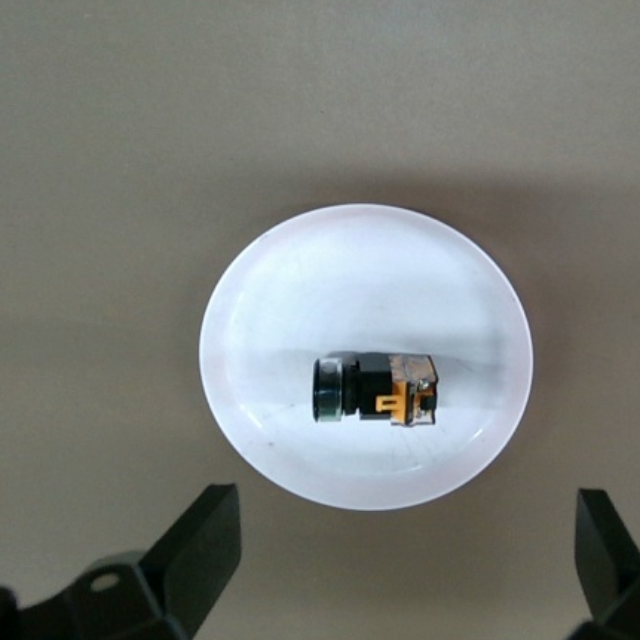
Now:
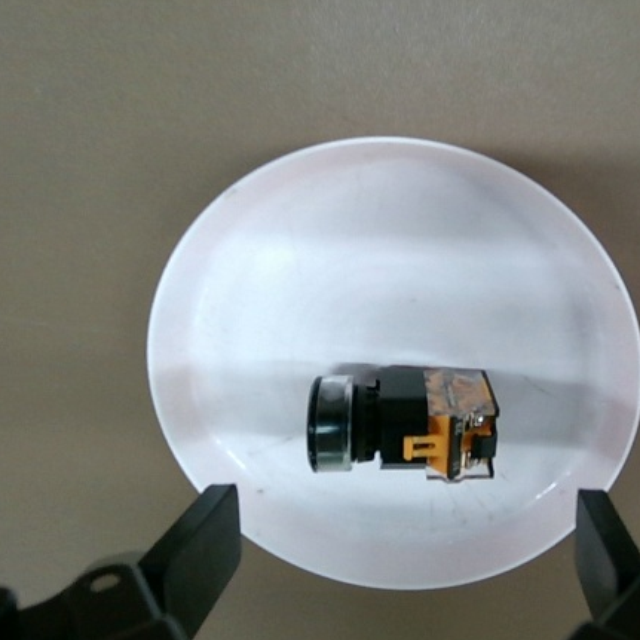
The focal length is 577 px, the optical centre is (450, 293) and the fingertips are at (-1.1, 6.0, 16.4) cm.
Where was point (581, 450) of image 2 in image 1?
[494, 411]
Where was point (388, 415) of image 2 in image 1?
[366, 383]
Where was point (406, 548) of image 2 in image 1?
[375, 480]
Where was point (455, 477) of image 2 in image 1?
[409, 423]
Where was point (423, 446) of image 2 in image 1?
[389, 402]
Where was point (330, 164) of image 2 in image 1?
[327, 218]
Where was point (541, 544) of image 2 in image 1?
[468, 475]
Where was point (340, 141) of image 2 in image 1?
[336, 207]
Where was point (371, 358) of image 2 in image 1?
[353, 347]
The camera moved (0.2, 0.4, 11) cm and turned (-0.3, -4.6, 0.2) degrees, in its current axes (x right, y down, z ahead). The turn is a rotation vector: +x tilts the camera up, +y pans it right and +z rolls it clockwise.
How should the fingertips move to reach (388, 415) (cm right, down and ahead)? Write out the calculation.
Match in image 1: (366, 383)
Lens distortion: small
Without the rotation = (366, 383) rotated by (0.3, 4.6, -0.2) degrees = (413, 379)
Disparity in y = 379 - 415 = -36 px
Pixels from centre = 379 - 293 = 86 px
Depth = (focal length · move down - pixels from centre · move ahead) / disparity = (577 · 0.4 - 86 · 11) / (-36) = (230.8 - 946) / (-36) = -715.2 / (-36) = 19.9 cm
Right of the camera = (x - centre x) · depth / focal length = (388 - 450) · 19.9 / 577 = -2.1 cm
Down from the camera = (y - centre y) · depth / focal length = (415 - 293) · 19.9 / 577 = 4.2 cm
From the fingertips = (right, down, depth) - fingertips = (-2.1, 4.2, 19.9) - (-1.1, 6.0, 16.4) = (-1.0, -1.8, 3.5) cm
If I closed now, would that point be between the fingertips? no
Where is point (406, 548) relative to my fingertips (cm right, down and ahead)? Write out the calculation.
Match in image 1: (375, 480)
Lens distortion: small
Without the rotation = (375, 480) rotated by (0.3, 4.6, -0.2) degrees = (422, 476)
Disparity in y = 476 - 548 = -72 px
Pixels from centre = 476 - 293 = 183 px
Depth = (focal length · move down - pixels from centre · move ahead) / disparity = (577 · 0.4 - 183 · 11) / (-72) = (230.8 - 2013) / (-72) = -1782.2 / (-72) = 24.8 cm
Right of the camera = (x - centre x) · depth / focal length = (406 - 450) · 24.8 / 577 = -1.9 cm
Down from the camera = (y - centre y) · depth / focal length = (548 - 293) · 24.8 / 577 = 11.0 cm
From the fingertips = (right, down, depth) - fingertips = (-1.9, 11.0, 24.8) - (-1.1, 6.0, 16.4) = (-0.8, 5.0, 8.4) cm
If I closed now, would that point be between the fingertips? no
